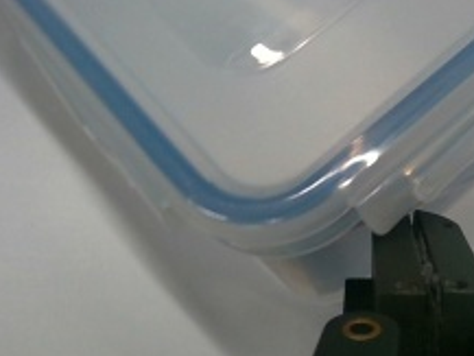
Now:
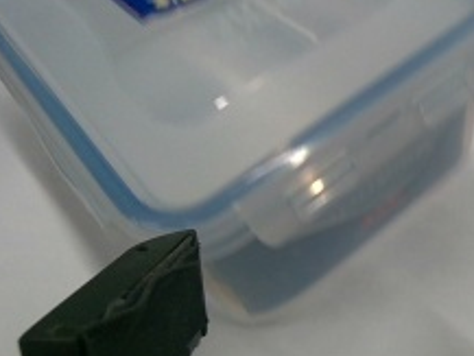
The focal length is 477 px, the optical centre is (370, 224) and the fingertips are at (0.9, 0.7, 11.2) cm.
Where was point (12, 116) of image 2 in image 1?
[4, 45]
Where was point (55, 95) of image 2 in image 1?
[72, 32]
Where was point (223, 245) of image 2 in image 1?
[320, 237]
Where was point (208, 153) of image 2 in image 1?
[285, 114]
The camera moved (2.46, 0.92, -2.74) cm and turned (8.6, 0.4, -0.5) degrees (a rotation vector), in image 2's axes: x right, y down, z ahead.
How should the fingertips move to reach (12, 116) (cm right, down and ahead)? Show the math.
Same point in image 1: (4, 45)
Lens distortion: small
Corrected for the turn = (4, 45) rotated by (-8.6, -0.4, 0.5) degrees = (16, 119)
Shift in x = 16 − 12 = 4 px, too small to triangulate
Estimated depth ≈ 22.8 cm
Right of the camera ≈ -17.4 cm
Down from the camera ≈ -5.2 cm
From the fingertips = (right, down, depth) − fingertips = (-17.4, -5.2, 22.8) − (0.9, 0.7, 11.2) = (-18.3, -5.9, 11.6) cm
Between the fingers? no
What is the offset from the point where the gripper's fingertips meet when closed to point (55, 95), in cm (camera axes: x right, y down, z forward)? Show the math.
Same point in image 1: (72, 32)
Lens distortion: small
Corrected for the turn = (72, 32) rotated by (-8.6, -0.4, 0.5) degrees = (83, 108)
Shift in x = 83 − 55 = 28 px
Pixels from centre = 83 − 370 = -287 px
Depth = (focal length × move right − pixels from centre × move ahead) / shift = (477 × 2.46 − (-287) × (-2.74)) / 28 = (1173.42 − 786.38) / 28 = 387.04 / 28 = 13.8 cm
Right of the camera ≈ -9.3 cm
Down from the camera ≈ -3.8 cm
From the fingertips = (right, down, depth) − fingertips = (-9.3, -3.8, 13.8) − (0.9, 0.7, 11.2) = (-10.2, -4.5, 2.6) cm
Between the fingers? no
